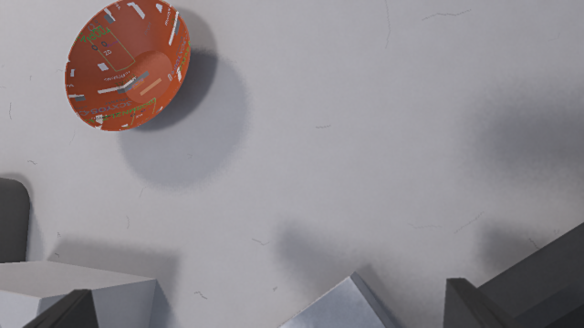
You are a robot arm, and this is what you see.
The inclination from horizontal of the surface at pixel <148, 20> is 42 deg.
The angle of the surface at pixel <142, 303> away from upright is 0 deg.
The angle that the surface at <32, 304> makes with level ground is 0 deg.
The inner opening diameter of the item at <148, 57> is 8.5 cm.
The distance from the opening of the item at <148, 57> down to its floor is 2.2 cm.
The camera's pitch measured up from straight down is 18 deg.
